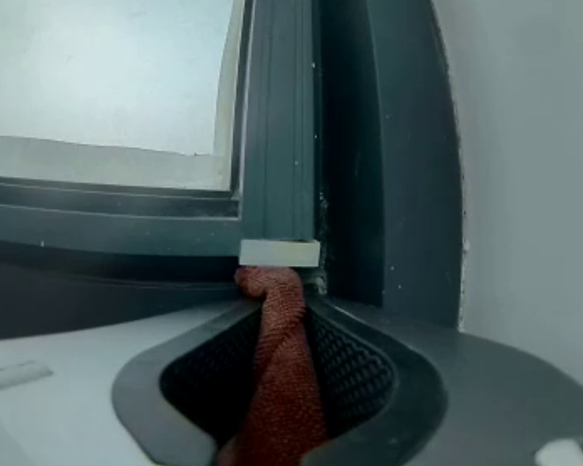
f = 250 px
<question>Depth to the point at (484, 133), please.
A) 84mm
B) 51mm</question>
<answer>A</answer>
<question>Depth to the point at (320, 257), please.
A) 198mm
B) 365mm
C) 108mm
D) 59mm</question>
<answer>C</answer>
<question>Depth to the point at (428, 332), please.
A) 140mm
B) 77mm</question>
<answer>B</answer>
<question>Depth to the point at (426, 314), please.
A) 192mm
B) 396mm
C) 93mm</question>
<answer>C</answer>
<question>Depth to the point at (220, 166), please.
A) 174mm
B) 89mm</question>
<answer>A</answer>
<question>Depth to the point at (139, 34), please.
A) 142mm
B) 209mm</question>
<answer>A</answer>
